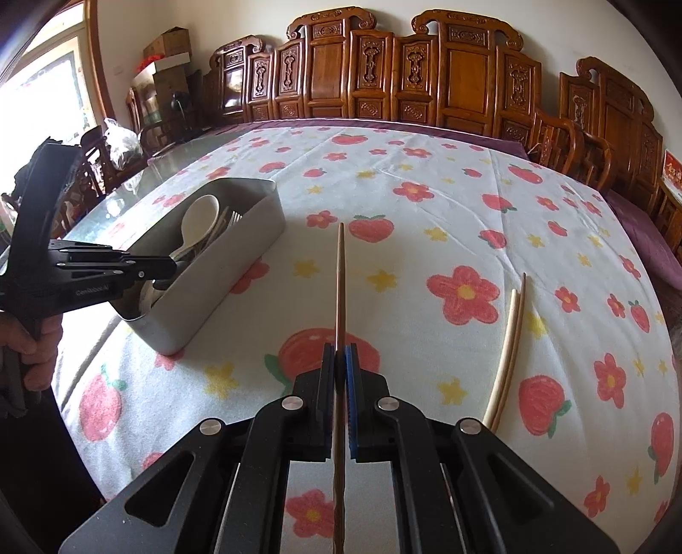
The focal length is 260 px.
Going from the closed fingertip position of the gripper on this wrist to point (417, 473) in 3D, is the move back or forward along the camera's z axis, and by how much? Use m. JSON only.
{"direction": "back", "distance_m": 0.078}

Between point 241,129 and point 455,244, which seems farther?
point 241,129

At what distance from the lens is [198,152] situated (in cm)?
63.8

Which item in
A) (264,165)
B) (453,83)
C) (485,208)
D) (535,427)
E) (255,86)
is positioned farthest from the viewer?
(255,86)

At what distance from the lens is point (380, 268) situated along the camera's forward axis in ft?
0.792

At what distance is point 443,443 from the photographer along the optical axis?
0.218 ft

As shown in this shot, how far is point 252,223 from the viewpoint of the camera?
237 mm

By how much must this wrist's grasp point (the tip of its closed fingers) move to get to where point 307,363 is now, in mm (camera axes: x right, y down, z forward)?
(-25, 18, 54)

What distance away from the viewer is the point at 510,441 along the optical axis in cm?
12.6

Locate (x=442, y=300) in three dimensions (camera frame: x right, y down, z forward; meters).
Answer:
(0.087, 0.011, 0.211)

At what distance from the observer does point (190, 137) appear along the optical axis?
1.338 m

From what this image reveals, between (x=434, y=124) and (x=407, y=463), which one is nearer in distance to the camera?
(x=407, y=463)

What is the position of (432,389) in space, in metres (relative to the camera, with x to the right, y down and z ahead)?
(0.063, 0.069, 0.162)

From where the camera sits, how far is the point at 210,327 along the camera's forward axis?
211 millimetres

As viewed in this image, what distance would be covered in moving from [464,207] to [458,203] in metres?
0.012

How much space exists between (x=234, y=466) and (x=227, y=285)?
0.628 ft

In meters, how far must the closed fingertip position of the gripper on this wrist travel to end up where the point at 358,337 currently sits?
0.067

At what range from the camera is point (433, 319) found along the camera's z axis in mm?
200

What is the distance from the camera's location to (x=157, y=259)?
0.184 meters

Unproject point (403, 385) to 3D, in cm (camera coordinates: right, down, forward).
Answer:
(4.4, 6.6, 16.7)

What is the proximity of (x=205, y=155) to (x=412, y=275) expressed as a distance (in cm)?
67.0

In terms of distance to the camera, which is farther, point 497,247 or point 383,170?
point 383,170

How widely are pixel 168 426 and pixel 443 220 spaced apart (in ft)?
1.129

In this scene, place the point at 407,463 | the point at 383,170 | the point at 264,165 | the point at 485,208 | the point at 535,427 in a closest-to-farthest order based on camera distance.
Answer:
1. the point at 407,463
2. the point at 535,427
3. the point at 485,208
4. the point at 383,170
5. the point at 264,165

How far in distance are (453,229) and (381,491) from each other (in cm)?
26.4

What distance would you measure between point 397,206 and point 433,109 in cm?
101.7

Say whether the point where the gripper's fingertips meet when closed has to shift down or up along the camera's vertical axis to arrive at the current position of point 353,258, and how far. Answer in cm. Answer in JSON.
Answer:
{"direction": "up", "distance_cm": 6.5}
